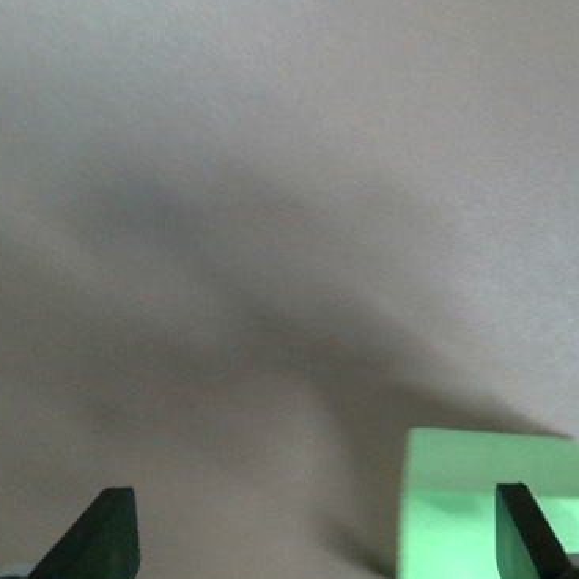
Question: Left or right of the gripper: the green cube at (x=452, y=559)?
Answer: right

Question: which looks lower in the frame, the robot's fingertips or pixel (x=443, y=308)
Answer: the robot's fingertips

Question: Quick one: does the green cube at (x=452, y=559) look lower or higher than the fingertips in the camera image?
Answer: lower

